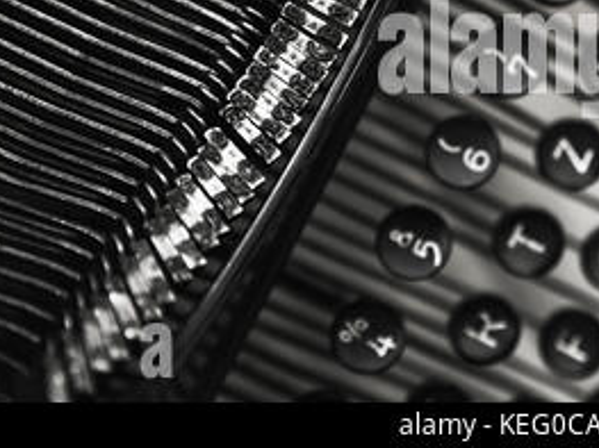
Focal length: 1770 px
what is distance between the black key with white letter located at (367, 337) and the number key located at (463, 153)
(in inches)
About 1.4in.
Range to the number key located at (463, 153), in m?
About 0.304m.
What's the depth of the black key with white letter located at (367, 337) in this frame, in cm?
About 30.5cm.
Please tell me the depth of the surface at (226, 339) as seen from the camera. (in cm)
About 29.7cm.
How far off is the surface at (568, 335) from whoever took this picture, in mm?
About 319mm.
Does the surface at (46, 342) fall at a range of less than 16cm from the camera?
No.
